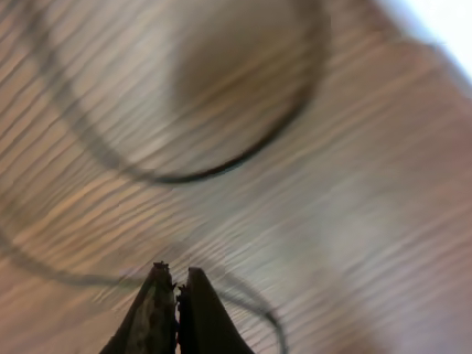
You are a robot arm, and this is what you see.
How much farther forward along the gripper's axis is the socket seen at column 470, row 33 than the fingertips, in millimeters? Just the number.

118

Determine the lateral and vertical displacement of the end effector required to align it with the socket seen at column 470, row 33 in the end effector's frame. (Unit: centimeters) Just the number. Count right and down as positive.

14.3, -5.2

